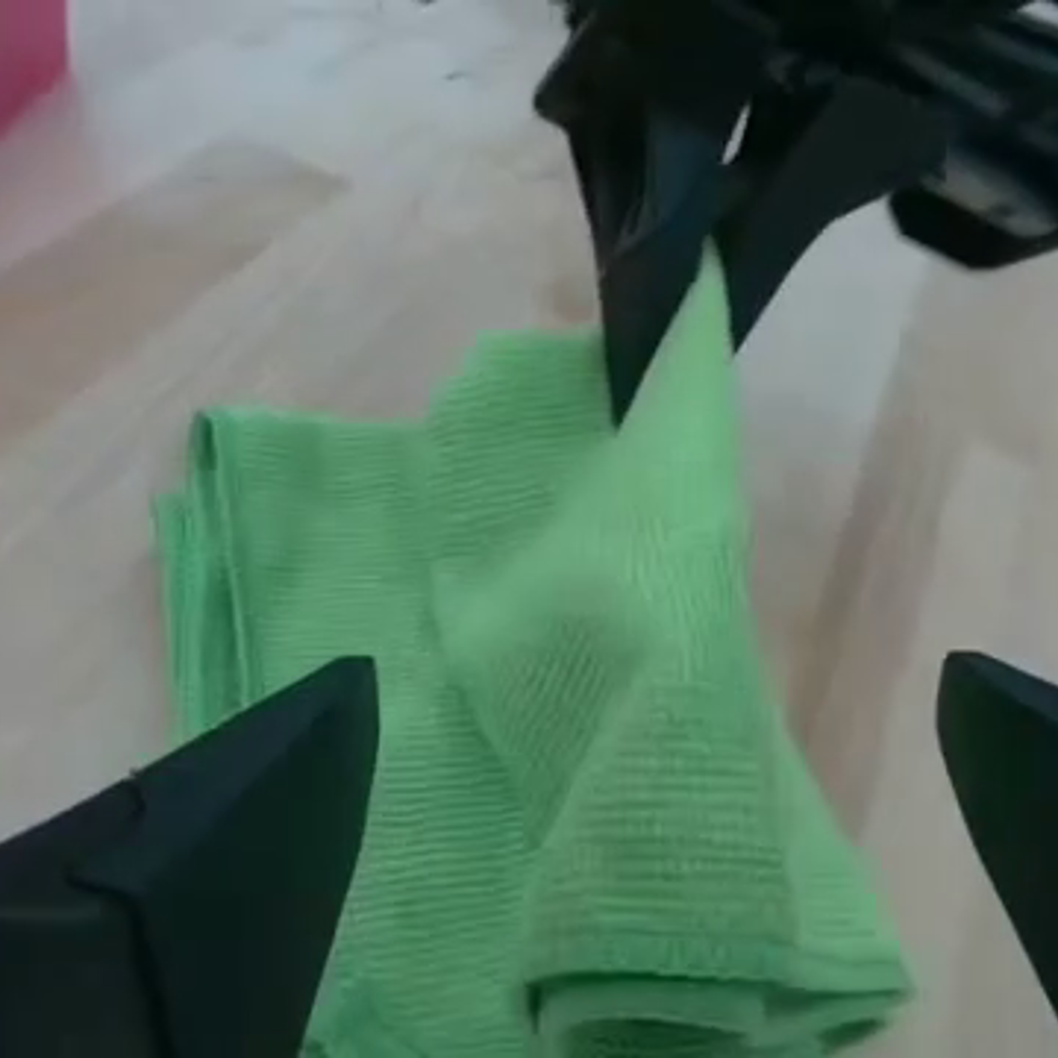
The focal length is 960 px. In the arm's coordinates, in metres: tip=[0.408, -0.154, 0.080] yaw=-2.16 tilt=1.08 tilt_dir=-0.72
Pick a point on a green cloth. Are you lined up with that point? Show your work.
Green cloth: pixel (612, 897)
Where the gripper would land if lowered vertically: (581, 840)
Gap right in the image ~ 0.005 m
Gap up in the image ~ -0.007 m
Image right, in the arm's axes = (cos(yaw), sin(yaw)) = (cos(-2.16), sin(-2.16)) = (-0.556, -0.831)
Image up, in the arm's axes = (-sin(yaw), cos(yaw)) = (0.831, -0.556)
Move = gap right * image right + gap up * image up = 0.005 * (-0.556, -0.831) + (-0.007) * (0.831, -0.556) = (-0.009, 0.000) m
New position = tip + move = (0.408, -0.154) + (-0.009, 0.000) = (0.399, -0.154) m
Length of the move = sqrt((-0.009)**2 + 0.000**2) = 0.009 m
Lined up (within 0.02 m)? 0.009 < 0.02, so yes
